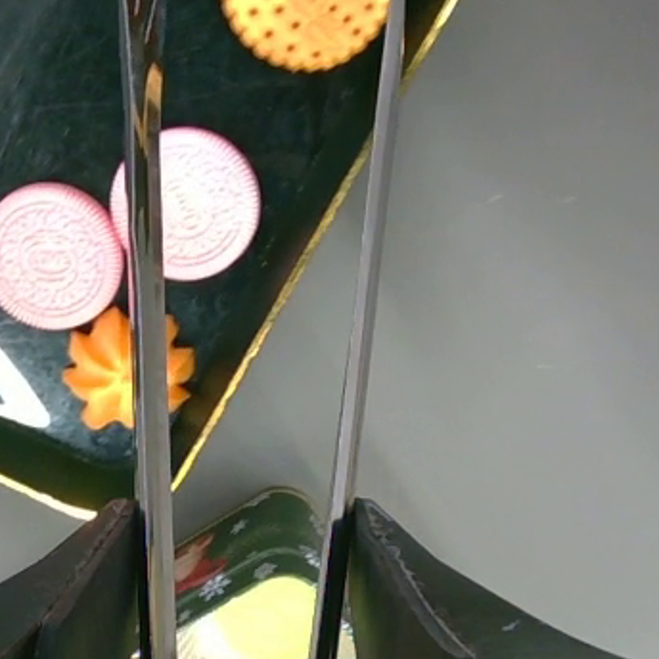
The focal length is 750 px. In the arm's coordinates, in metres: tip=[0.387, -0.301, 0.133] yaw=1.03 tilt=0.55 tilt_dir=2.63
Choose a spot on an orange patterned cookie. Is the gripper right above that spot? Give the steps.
Orange patterned cookie: pixel (301, 14)
Spot straight below the gripper: (252, 373)
Gap right in the image ≈ 0.014 m
Gap up in the image ≈ 0.107 m
Image right, in the arm's axes = (cos(yaw), sin(yaw)) = (cos(1.03), sin(1.03)) = (0.515, 0.857)
Image up, in the arm's axes = (-sin(yaw), cos(yaw)) = (-0.857, 0.515)
Move = gap right × image right + gap up × image up = 0.014 × (0.515, 0.857) + 0.107 × (-0.857, 0.515) = (-0.084, 0.067) m
New position = tip + move = (0.387, -0.301) + (-0.084, 0.067) = (0.303, -0.234) m
Distance to move = √((-0.084)² + 0.067²) = 0.107 m
Lined up (within 0.02 m)? 0.107 ≥ 0.02, so no
